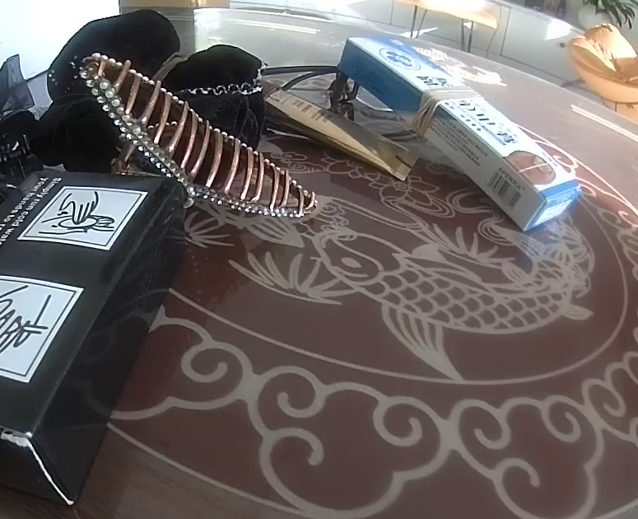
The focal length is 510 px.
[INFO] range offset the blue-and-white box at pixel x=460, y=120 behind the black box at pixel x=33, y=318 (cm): 13.0
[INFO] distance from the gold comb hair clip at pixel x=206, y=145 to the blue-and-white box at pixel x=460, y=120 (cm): 13.2
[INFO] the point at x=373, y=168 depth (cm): 25.0
